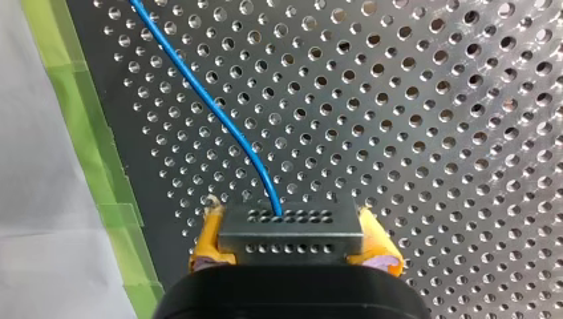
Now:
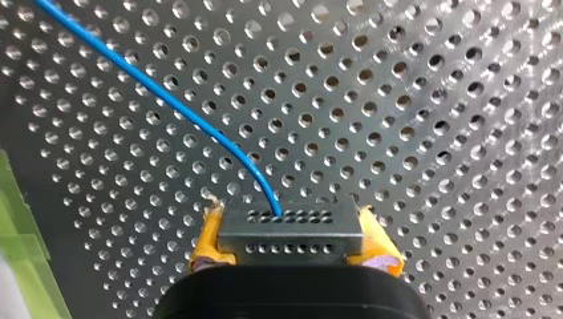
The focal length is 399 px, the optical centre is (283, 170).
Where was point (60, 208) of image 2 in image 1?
[156, 179]
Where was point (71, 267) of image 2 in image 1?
[161, 233]
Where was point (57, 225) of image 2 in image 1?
[152, 194]
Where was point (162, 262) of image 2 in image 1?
hidden
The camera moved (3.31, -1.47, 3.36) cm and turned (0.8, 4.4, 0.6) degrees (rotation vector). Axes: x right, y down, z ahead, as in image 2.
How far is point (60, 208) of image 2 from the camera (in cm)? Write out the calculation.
Same point in image 1: (156, 179)
Lens distortion: small
Without the rotation = (156, 179) rotated by (-0.8, -4.4, -0.6) degrees = (121, 186)
Parallax in x = 121 - 60 = 61 px
Pixels from centre = 121 - 283 = -162 px
Depth = (focal length * move right - pixels from centre * move ahead) / parallax = (399 * 3.31 - (-162) * 3.36) / 61 = (1320.69 - (-544.32)) / 61 = 1865.01 / 61 = 30.6 cm
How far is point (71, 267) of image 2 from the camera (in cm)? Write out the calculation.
Same point in image 1: (161, 233)
Lens distortion: small
Without the rotation = (161, 233) rotated by (-0.8, -4.4, -0.6) degrees = (127, 242)
Parallax in x = 127 - 71 = 56 px
Pixels from centre = 127 - 283 = -156 px
Depth = (focal length * move right - pixels from centre * move ahead) / parallax = (399 * 3.31 - (-156) * 3.36) / 56 = (1320.69 - (-524.16)) / 56 = 1844.85 / 56 = 32.9 cm
